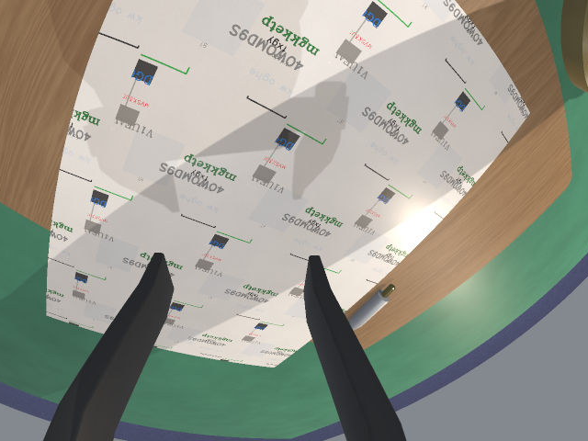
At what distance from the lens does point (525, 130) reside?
6.17 inches

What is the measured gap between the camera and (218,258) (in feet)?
0.555

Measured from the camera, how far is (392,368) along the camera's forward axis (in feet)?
1.182

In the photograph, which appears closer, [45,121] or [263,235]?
[45,121]

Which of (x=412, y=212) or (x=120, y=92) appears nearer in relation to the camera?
(x=120, y=92)

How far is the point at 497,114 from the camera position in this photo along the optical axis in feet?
0.475

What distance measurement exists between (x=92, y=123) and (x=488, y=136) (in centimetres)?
20.3

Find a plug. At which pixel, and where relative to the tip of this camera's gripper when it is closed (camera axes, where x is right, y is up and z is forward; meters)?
(371,307), offset (0.081, -0.043, 0.103)

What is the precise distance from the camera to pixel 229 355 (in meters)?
0.246

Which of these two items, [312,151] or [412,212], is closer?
[312,151]

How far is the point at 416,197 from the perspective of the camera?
17.1 centimetres

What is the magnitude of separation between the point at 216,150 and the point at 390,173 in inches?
3.49

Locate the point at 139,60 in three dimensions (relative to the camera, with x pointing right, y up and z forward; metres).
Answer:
(-0.057, 0.061, 0.096)

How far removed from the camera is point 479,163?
6.49 inches

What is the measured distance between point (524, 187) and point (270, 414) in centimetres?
42.7

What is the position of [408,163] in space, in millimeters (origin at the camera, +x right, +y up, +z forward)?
(60, 30, 154)

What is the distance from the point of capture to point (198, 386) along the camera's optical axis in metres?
0.286

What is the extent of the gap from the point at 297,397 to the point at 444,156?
34.0cm
